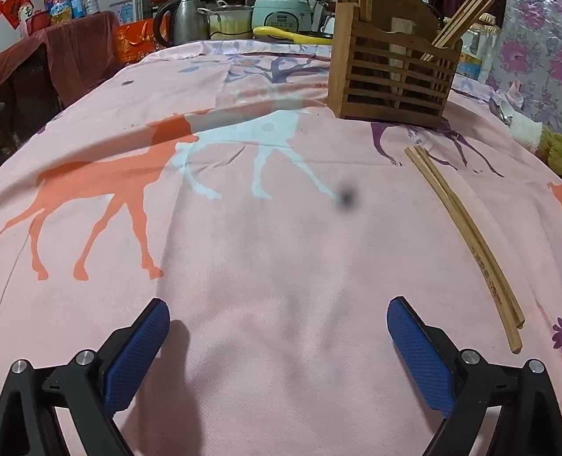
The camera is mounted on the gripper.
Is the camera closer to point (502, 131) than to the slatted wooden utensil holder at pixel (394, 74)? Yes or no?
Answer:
no
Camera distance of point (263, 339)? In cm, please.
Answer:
It's roughly 11.5 cm from the lens.
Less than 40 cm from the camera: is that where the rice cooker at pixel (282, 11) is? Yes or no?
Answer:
no
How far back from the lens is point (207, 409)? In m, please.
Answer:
0.090 m or so.
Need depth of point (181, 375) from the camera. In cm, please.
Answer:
9.9 cm from the camera.
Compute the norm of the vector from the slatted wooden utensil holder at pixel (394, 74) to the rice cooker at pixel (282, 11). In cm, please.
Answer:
About 71.4 cm apart.
